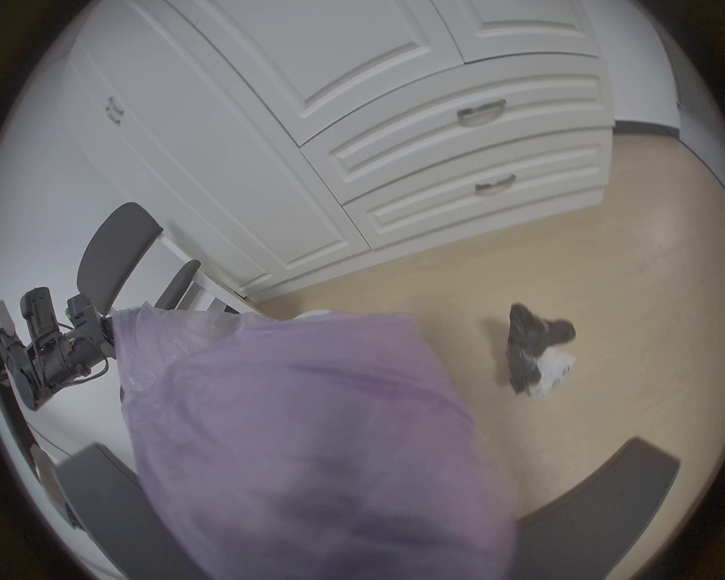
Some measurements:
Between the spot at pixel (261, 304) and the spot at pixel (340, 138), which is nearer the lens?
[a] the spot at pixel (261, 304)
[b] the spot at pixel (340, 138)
[b]
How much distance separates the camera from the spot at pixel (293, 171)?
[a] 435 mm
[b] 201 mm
[a]
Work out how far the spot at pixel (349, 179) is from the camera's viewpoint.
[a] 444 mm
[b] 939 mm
[a]
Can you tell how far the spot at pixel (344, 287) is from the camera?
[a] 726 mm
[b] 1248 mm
[a]
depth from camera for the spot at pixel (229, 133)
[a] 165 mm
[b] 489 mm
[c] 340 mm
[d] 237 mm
[c]
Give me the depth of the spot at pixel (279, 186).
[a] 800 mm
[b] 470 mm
[b]
